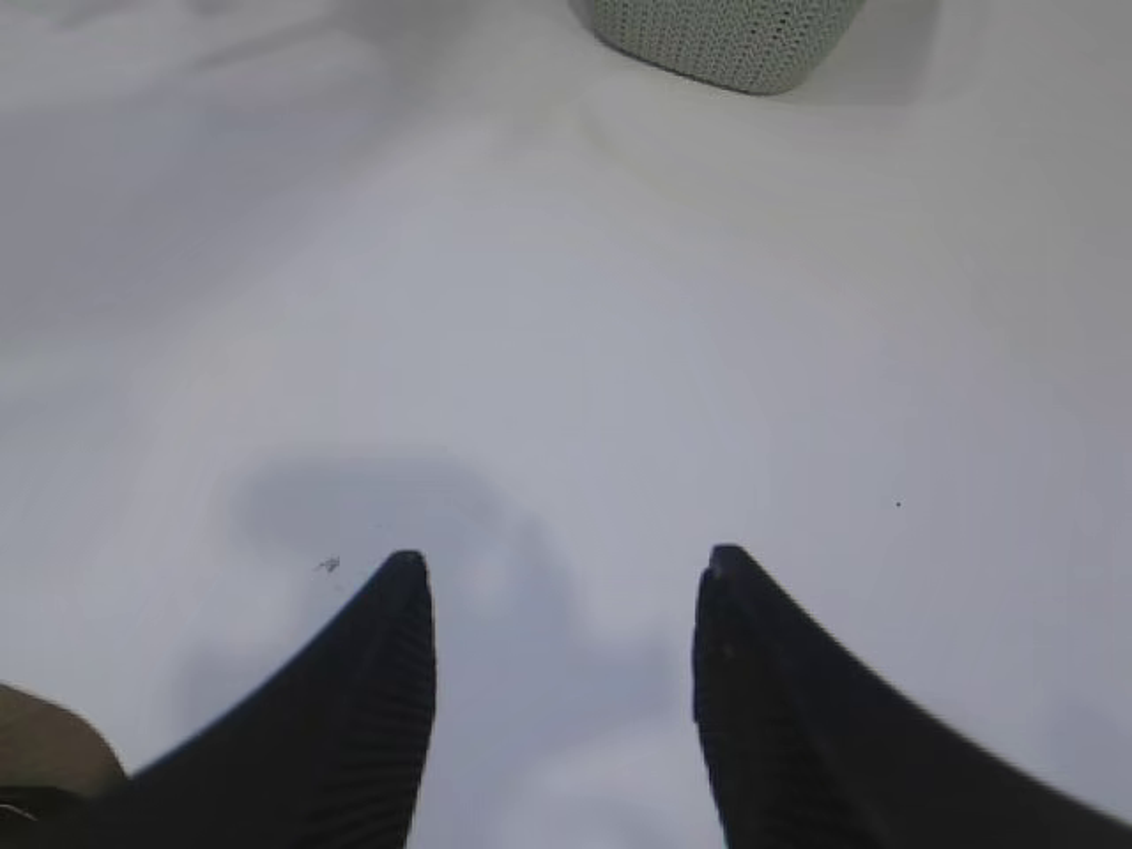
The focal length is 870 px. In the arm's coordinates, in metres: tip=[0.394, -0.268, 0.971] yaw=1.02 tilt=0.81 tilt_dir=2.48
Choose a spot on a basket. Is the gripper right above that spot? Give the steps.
Basket: pixel (745, 45)
Spot straight below the gripper: (488, 671)
Gap right in the image ≈ 0.118 m
Gap up in the image ≈ 0.286 m
Image right, in the arm's axes = (cos(yaw), sin(yaw)) = (cos(1.02), sin(1.02)) = (0.523, 0.852)
Image up, in the arm's axes = (-sin(yaw), cos(yaw)) = (-0.852, 0.523)
Move = gap right · image right + gap up · image up = 0.118 · (0.523, 0.852) + 0.286 · (-0.852, 0.523) = (-0.182, 0.250) m
Target = tip + move = (0.394, -0.268) + (-0.182, 0.250) = (0.212, -0.018) m
Length of the move = √((-0.182)² + 0.250²) = 0.309 m
Lined up (within 0.02 m)? 0.309 ≥ 0.02, so no
